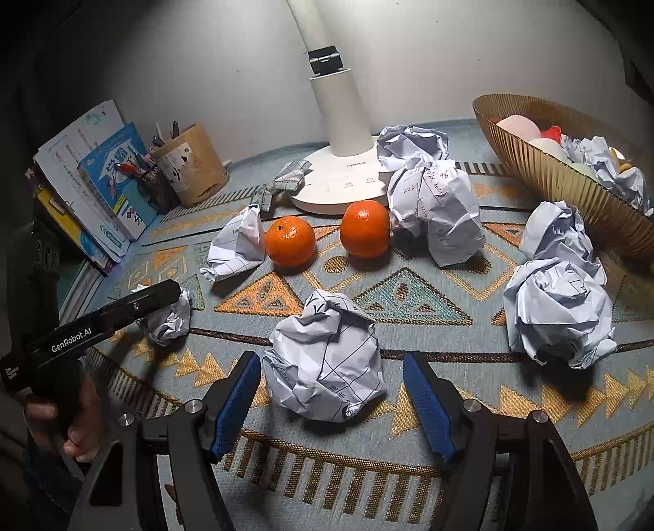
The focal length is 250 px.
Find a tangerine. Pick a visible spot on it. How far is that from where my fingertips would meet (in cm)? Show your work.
Where the fingertips would meet: at (331, 356), depth: about 12.9 cm
Tangerine: at (366, 224), depth: about 15.0 cm
Ahead = object depth - fingertip depth = 15.0 - 12.9 = 2.1 cm
Right of the fingertips: about 2.2 cm
Down from the fingertips: about -7.6 cm
Total distance = sqrt(ahead^2 + right^2 + down^2) = sqrt(2.1^2 + 2.2^2 + (-7.6)^2) = 8.2 cm
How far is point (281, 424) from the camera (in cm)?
12.2
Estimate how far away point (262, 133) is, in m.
0.333
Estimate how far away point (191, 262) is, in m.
0.252
